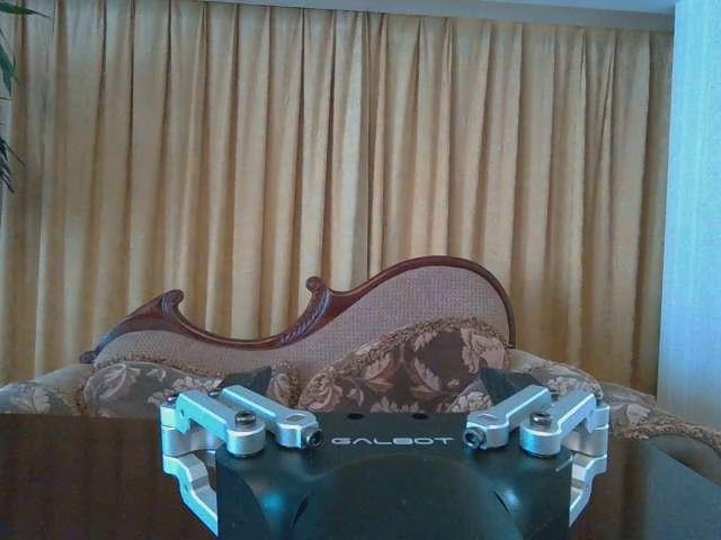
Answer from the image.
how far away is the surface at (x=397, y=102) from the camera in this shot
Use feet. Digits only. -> 7.6
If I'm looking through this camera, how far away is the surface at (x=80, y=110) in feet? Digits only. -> 7.3
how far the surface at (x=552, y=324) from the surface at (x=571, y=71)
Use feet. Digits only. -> 4.5
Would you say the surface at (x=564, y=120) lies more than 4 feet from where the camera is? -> yes
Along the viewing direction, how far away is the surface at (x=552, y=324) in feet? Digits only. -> 7.7
